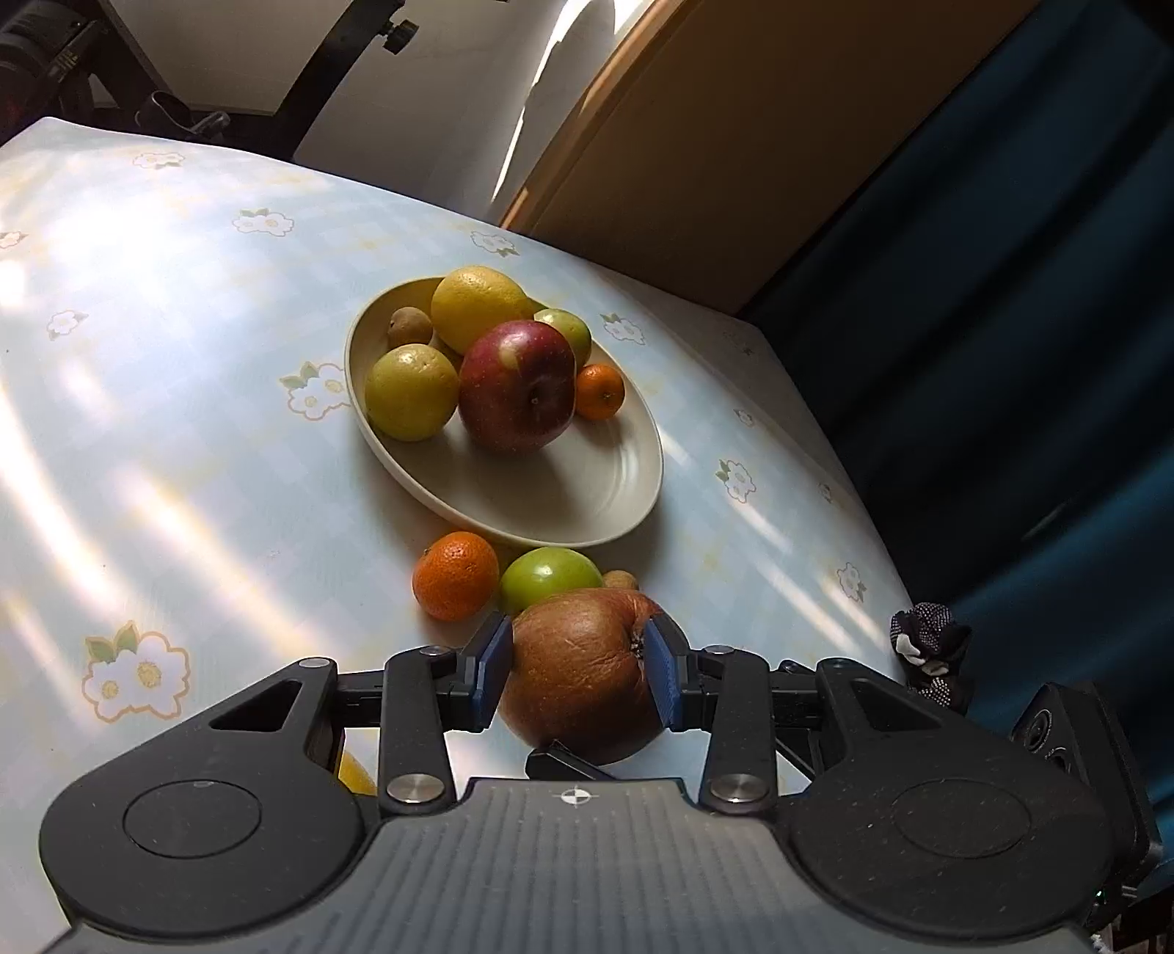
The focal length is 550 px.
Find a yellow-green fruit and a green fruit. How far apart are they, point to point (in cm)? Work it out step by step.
Yellow-green fruit: at (413, 385), depth ≈ 23.9 cm
Green fruit: at (548, 571), depth ≈ 22.6 cm
Difference in the image plane ≈ 10.3 cm
Depth difference = 23.9 - 22.6 = 1.3 cm
Distance = √(difference in the image plane² + depth difference²) = √(10.3² + 1.3²) = 10.4 cm
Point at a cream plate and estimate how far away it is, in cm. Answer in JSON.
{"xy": [580, 492], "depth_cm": 31.5}
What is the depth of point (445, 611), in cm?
21.3
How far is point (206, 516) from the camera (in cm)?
19.1
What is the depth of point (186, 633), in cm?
16.3
